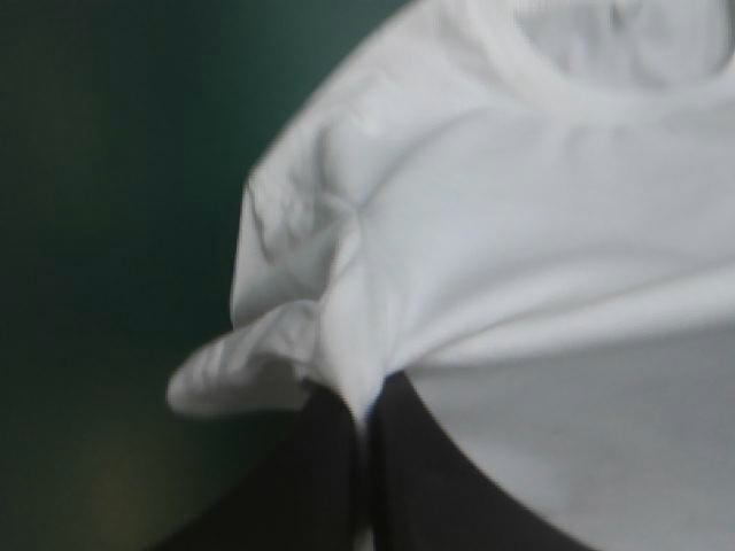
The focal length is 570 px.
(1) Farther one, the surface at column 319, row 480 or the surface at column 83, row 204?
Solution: That would be the surface at column 83, row 204.
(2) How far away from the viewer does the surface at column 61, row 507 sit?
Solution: That's 32.5 cm.
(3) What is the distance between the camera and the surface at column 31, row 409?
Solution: About 33.3 cm from the camera.
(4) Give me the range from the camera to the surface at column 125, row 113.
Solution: It's about 35.2 cm away.
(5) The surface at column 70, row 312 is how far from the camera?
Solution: The surface at column 70, row 312 sits about 33.9 cm away.
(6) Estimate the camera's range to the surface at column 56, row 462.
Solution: I'd estimate 32.9 cm.
